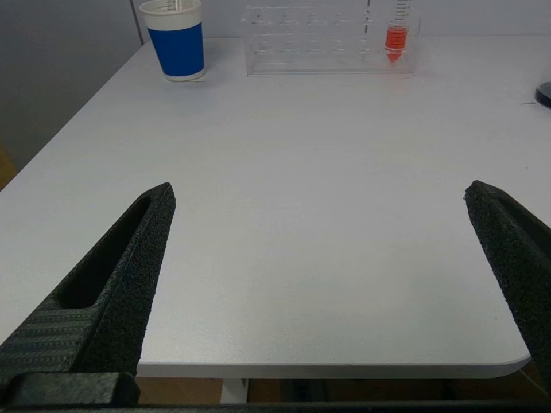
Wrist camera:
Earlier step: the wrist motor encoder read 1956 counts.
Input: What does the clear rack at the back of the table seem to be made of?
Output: Clear plastic
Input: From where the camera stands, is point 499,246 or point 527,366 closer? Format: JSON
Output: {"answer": "point 499,246"}
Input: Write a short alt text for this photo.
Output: A robot gripper's black fingers face a white table with a paper cup and a clear tube rack at the back.
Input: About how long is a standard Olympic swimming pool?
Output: 50 metres
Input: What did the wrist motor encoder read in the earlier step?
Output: 1956 counts
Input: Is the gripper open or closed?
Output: The gripper is open, with its two fingers spread wide apart.
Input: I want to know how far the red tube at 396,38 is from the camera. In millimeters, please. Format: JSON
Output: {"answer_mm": 480}
